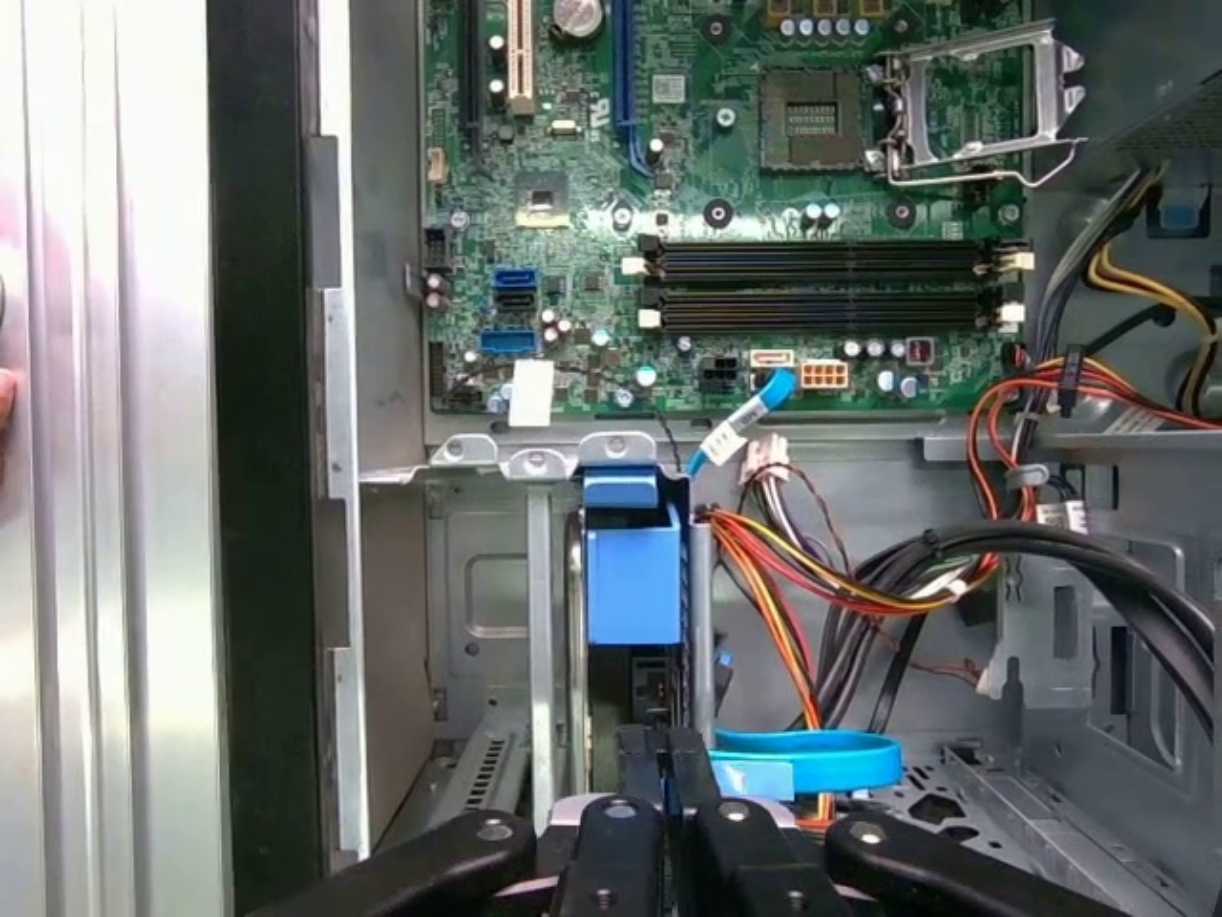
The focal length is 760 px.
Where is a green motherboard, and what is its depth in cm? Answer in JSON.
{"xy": [659, 211], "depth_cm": 31.1}
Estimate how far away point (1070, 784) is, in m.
0.29
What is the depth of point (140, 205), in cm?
32.9
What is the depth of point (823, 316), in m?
0.30
